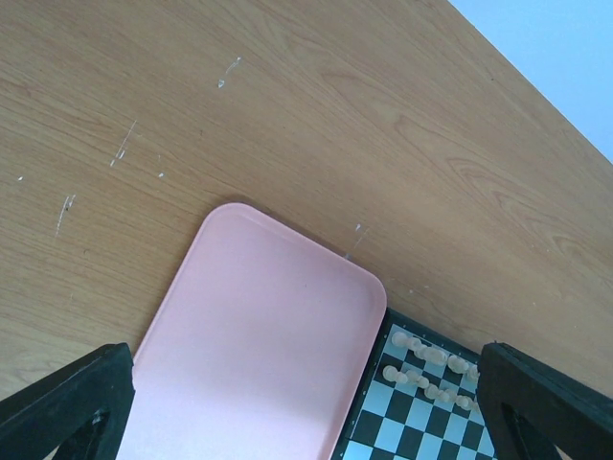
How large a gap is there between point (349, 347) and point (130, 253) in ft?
0.78

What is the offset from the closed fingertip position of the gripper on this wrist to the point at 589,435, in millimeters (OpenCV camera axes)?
(45, -2, -36)

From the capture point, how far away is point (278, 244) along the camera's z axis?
0.38m

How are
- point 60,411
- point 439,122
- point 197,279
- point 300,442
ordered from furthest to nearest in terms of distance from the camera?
point 439,122
point 300,442
point 197,279
point 60,411

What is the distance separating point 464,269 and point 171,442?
1.267 ft

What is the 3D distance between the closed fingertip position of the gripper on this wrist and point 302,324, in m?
0.29

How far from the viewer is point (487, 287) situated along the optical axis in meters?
0.50

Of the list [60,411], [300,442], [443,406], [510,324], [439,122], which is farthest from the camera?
[510,324]

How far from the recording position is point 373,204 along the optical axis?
0.43 meters

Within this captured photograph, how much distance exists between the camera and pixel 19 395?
6.6cm

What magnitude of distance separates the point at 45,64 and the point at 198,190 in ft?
0.51

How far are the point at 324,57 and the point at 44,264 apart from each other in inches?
13.24

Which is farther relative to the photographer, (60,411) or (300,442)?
(300,442)

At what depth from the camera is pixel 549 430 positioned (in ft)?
0.23

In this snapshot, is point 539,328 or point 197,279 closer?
point 197,279

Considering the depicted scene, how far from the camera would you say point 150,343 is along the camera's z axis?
321mm

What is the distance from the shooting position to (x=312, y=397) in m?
0.38

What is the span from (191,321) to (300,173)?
0.592 ft

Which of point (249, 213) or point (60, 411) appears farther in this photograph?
point (249, 213)

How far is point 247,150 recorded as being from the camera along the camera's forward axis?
0.37 meters

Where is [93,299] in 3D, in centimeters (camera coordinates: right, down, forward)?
(-17.3, 5.6, 30.6)

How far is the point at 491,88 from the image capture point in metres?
0.53

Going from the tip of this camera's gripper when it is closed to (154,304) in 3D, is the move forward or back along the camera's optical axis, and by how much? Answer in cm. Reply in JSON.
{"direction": "forward", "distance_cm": 23.1}

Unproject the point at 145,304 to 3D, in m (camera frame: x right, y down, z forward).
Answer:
(-0.137, 0.063, 0.323)

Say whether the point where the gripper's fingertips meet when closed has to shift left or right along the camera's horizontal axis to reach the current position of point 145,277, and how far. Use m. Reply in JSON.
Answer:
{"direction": "left", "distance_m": 0.138}

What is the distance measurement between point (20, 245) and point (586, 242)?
2.481 ft

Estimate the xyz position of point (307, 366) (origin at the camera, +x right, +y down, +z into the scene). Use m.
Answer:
(0.005, 0.137, 0.382)
